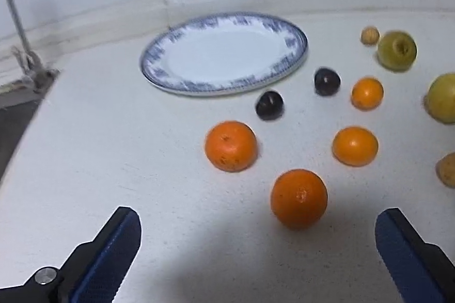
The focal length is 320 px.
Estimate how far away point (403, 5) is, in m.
0.513
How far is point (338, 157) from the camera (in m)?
0.246
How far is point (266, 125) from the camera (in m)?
0.297
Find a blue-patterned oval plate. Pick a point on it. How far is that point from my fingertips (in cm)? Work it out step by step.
Where the fingertips would meet: pixel (256, 205), depth ≈ 13.1 cm
Blue-patterned oval plate: pixel (222, 53), depth ≈ 40.6 cm
Forward = object depth - fingertip depth = 40.6 - 13.1 = 27.5 cm
Right of the fingertips ≈ -4.5 cm
Down from the fingertips ≈ -12.5 cm
Distance = √(forward² + right² + down²) = √(27.5² + (-4.5)² + (-12.5)²) = 30.5 cm
